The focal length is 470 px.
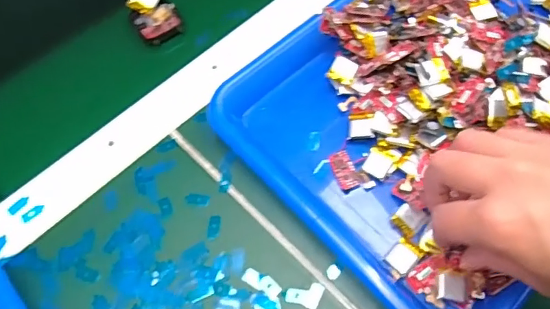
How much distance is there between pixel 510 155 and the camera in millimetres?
236

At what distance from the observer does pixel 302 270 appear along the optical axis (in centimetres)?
31.9

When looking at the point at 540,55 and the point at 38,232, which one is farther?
the point at 38,232

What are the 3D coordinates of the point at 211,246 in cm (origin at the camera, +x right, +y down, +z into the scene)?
(-4.1, 6.1, 33.4)

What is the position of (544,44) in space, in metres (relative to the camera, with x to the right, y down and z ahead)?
(0.200, -0.081, 0.319)

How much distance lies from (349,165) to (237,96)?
0.321ft

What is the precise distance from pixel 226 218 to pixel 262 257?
3.9 centimetres

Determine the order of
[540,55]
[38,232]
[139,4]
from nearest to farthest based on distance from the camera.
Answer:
1. [540,55]
2. [38,232]
3. [139,4]

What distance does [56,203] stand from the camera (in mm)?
362

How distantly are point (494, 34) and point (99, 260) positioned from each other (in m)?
0.323

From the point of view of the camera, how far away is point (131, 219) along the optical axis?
34.9 centimetres

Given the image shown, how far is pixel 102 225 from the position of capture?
350 mm

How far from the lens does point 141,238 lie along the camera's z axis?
34.2 centimetres

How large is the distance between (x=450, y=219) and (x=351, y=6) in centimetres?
20.0

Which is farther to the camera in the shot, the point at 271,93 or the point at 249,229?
the point at 271,93

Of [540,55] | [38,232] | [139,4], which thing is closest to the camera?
[540,55]

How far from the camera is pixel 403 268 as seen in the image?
0.995 ft

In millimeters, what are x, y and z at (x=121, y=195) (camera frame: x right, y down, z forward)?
(-106, 28, 358)

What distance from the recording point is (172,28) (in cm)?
41.5

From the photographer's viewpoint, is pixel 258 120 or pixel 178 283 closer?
pixel 178 283

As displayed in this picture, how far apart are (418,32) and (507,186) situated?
0.521 ft

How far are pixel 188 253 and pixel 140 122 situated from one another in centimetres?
11.2

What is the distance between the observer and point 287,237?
0.332 meters
